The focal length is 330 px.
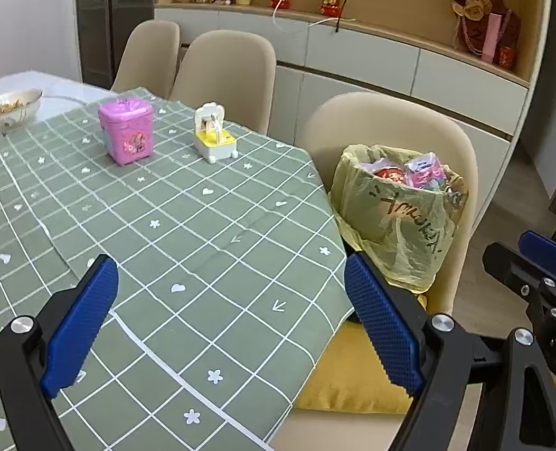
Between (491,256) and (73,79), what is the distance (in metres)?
2.491

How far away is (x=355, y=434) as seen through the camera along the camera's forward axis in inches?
19.84

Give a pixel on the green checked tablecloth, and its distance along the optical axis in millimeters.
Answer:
(128, 239), 369 millimeters

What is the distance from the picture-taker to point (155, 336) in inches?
11.18

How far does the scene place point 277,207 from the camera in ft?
1.500

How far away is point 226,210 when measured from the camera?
440mm

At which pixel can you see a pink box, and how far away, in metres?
(126, 131), 0.448 metres

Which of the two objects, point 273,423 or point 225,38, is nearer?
point 273,423

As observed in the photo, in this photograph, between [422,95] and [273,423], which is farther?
[422,95]

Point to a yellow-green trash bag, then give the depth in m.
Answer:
(402, 218), 0.436 m

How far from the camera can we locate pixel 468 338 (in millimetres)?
75

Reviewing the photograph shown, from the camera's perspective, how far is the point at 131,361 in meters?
0.258

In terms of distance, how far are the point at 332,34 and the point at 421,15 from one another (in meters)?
0.438

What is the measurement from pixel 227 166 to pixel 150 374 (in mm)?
359

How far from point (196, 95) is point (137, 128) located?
0.750 metres

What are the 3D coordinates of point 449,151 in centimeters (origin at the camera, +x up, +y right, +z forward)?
(12.8, 33.8, 55.8)

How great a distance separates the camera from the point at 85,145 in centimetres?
51.6

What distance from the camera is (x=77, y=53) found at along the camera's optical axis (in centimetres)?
171.9

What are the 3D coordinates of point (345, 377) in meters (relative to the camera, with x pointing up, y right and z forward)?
(-0.265, 0.122, 0.510)

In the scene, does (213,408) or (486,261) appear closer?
(486,261)

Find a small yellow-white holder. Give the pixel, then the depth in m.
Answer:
(215, 139), 0.525 m
